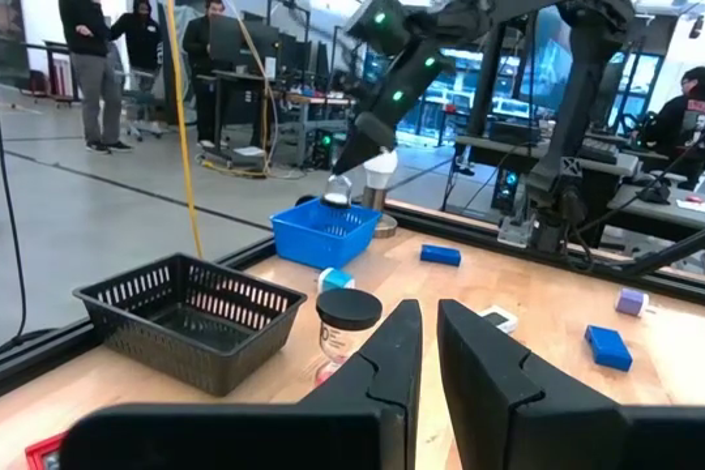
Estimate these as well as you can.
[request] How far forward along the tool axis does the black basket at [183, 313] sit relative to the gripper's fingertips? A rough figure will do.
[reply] 11 inches
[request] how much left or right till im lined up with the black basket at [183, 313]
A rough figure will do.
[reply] 8 inches to the left
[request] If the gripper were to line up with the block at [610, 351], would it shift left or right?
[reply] Right
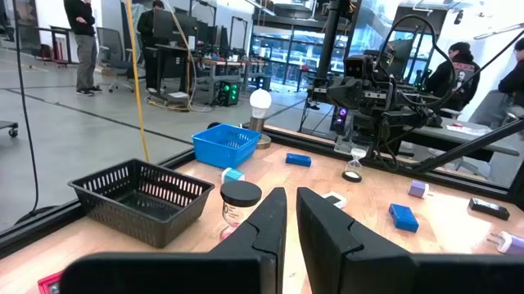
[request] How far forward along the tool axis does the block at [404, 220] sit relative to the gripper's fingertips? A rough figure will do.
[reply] 11 inches
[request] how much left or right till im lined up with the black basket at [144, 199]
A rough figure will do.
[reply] 8 inches to the left
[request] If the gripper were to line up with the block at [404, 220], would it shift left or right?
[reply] Right
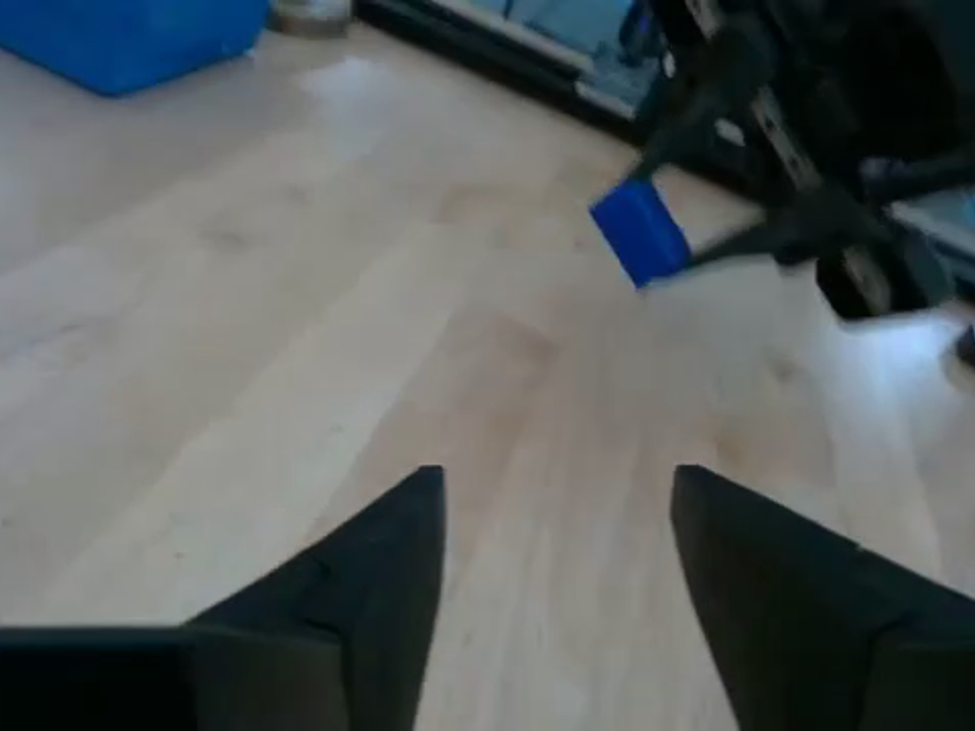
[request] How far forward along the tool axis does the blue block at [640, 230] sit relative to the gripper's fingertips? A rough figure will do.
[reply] 5 inches
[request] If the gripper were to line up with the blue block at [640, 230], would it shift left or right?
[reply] Right
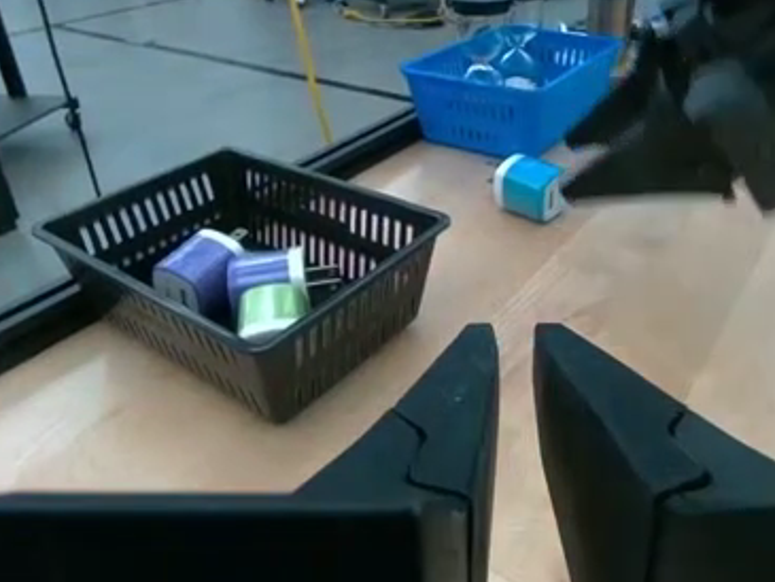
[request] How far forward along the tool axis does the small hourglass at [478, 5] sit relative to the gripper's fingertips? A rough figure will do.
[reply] 16 inches
